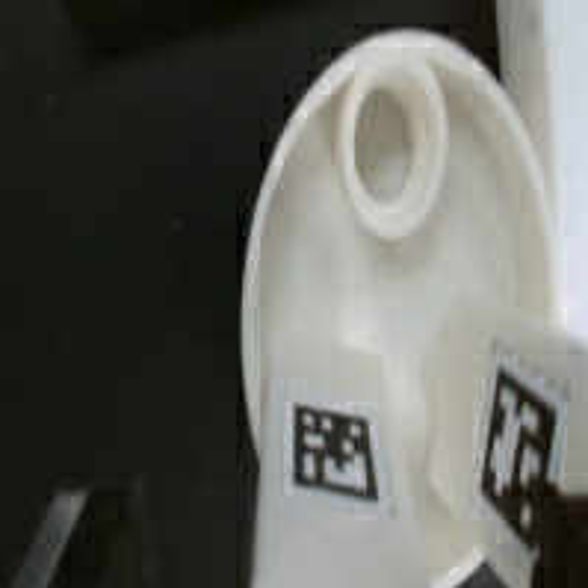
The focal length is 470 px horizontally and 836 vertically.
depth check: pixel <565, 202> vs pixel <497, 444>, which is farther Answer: pixel <565, 202>
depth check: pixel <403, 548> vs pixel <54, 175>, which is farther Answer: pixel <54, 175>
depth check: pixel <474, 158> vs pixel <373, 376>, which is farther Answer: pixel <474, 158>
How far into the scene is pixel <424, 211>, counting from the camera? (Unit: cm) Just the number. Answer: 14.2
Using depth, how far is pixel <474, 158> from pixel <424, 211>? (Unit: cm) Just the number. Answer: 3.2
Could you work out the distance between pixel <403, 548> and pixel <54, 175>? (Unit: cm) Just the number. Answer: 13.8
